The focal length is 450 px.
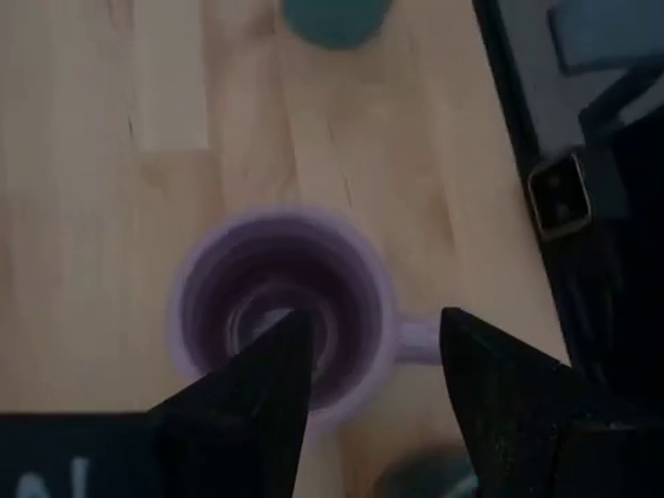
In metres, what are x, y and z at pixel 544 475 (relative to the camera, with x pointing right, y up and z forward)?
(0.030, -0.032, 0.062)

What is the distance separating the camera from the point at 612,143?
310 mm

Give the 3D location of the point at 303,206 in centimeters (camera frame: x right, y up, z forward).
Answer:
(-1.7, 2.6, 28.1)

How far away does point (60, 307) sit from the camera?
24.9 centimetres

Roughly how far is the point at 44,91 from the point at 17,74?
21 mm

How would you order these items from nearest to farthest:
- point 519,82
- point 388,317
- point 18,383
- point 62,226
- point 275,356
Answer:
point 275,356
point 388,317
point 18,383
point 62,226
point 519,82

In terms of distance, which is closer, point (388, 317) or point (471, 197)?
point (388, 317)

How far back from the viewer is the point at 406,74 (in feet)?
1.031

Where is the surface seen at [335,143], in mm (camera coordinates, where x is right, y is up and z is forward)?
(2, 69, 294)

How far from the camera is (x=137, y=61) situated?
29.1 centimetres

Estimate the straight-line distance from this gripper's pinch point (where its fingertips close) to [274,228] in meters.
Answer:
0.080

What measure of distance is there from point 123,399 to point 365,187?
18.7 cm

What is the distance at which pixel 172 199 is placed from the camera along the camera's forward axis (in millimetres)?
272

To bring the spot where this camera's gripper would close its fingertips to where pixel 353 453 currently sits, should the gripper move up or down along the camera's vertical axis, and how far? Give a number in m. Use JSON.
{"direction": "down", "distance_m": 0.094}

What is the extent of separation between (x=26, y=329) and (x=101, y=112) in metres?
0.135

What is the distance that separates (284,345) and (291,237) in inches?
3.95

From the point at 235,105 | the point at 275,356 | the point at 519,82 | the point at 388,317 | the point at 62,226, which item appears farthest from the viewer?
the point at 519,82

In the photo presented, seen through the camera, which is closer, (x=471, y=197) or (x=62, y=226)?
(x=62, y=226)

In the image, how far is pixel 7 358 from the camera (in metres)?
0.240

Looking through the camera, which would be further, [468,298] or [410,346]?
[468,298]

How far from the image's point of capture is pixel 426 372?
26.5cm

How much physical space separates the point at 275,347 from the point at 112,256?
21.3cm

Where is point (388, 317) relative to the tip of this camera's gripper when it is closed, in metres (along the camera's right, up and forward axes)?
(0.008, -0.005, 0.056)

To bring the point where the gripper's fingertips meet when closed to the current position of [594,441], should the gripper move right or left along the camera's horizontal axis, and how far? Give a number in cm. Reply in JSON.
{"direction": "right", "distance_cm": 1.8}

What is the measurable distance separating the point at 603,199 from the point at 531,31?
0.162m

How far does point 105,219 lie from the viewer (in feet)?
0.867

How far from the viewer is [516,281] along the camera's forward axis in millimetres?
287
